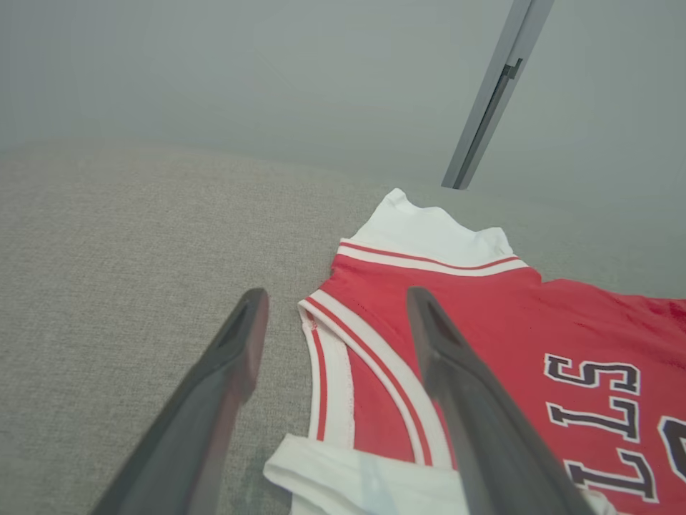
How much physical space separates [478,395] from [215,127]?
28.91 inches

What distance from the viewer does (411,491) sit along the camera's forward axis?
0.459 ft

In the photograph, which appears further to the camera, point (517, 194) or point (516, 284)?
point (517, 194)

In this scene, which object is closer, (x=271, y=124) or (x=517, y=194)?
(x=271, y=124)

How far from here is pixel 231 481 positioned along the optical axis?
0.478 feet

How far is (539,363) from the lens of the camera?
0.219m

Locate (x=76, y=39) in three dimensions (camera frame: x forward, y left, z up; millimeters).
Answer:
(587, 454, 372)

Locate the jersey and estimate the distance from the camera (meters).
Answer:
[531, 343], 0.230 meters

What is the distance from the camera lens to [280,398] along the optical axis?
0.179 metres

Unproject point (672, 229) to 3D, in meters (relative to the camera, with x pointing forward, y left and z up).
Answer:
(0.879, -0.870, 0.075)

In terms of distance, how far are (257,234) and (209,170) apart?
5.38 inches

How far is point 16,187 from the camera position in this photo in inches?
11.60

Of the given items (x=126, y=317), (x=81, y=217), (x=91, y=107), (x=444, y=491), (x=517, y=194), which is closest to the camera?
(x=444, y=491)

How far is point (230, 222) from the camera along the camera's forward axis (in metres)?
0.291

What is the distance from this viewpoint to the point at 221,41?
60.4 cm

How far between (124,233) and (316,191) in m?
0.182

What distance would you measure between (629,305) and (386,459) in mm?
252

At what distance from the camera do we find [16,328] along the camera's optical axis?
182mm
